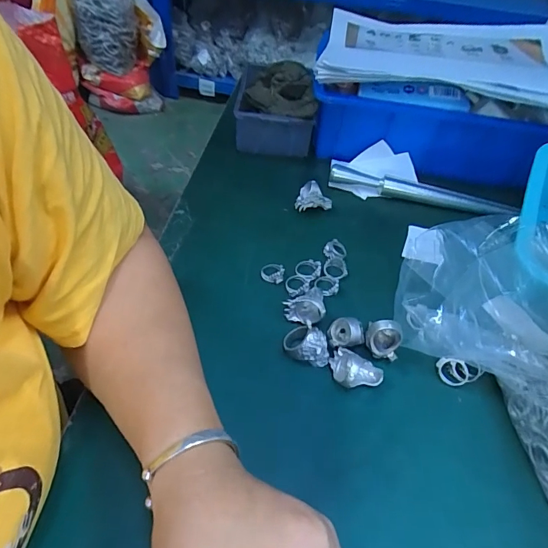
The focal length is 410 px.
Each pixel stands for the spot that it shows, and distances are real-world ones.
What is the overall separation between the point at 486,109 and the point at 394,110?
0.104m

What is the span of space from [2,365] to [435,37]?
0.589 metres

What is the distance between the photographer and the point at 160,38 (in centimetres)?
238.6

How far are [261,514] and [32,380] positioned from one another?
4.82 inches

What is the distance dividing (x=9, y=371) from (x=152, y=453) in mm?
76

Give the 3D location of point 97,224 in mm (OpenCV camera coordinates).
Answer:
(-98, -28, 229)

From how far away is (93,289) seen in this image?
0.770 ft

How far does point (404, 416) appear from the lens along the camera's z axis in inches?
11.94

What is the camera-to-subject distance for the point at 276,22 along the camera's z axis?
2.178 meters

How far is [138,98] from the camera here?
2.207 meters

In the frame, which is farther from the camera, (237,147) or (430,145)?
(237,147)

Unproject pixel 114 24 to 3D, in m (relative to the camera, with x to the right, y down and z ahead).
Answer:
(-0.847, -1.327, 2.189)

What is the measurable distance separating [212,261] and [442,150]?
293mm

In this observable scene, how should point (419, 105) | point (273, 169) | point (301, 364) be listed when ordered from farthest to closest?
1. point (273, 169)
2. point (419, 105)
3. point (301, 364)

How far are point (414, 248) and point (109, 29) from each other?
7.880 ft

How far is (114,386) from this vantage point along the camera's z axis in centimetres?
23.5

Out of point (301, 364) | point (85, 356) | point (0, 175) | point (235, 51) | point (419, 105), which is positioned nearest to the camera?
point (0, 175)

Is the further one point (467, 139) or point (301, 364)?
point (467, 139)

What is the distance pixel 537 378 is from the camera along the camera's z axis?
11.19 inches

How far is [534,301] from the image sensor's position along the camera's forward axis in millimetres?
307

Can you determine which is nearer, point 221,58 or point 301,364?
point 301,364

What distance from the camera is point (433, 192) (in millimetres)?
452

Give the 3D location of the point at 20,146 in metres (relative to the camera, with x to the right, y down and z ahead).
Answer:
(-0.098, -0.049, 0.159)
